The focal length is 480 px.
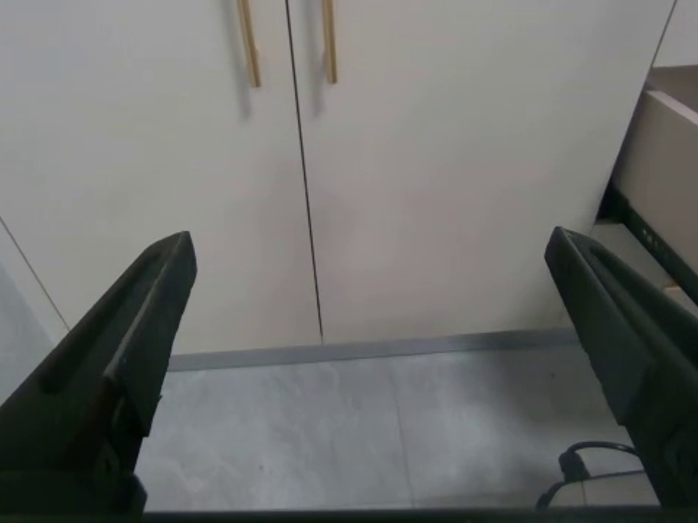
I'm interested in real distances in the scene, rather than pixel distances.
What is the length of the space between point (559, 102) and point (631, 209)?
22.0 cm

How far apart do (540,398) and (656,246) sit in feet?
1.154

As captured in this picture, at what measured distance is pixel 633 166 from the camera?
0.660 metres

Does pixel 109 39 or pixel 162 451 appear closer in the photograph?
pixel 109 39

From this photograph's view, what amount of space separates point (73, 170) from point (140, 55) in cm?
18.8

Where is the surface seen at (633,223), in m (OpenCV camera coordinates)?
(0.397, -0.054, 0.667)

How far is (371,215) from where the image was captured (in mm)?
665

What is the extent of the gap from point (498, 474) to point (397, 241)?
0.407 meters

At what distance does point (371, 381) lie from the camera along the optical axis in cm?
86.1

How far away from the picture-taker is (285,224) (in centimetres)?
67.1

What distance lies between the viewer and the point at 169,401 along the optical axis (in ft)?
2.758

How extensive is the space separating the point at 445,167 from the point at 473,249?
0.153 m

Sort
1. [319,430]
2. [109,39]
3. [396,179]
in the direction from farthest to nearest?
1. [319,430]
2. [396,179]
3. [109,39]

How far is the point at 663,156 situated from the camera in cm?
59.8

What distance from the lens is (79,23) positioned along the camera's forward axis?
48.9 centimetres

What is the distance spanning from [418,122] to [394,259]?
0.222 meters

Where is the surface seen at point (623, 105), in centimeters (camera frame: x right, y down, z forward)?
(32.5, -18.5, 56.6)

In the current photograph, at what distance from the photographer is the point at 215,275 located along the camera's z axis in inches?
28.64

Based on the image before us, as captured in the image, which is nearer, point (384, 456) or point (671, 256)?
point (671, 256)

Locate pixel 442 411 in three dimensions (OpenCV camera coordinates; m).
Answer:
(0.163, 0.263, 0.825)

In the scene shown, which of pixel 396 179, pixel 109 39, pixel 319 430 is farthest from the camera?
pixel 319 430

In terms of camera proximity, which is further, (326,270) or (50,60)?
(326,270)

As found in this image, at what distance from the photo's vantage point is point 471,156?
604mm
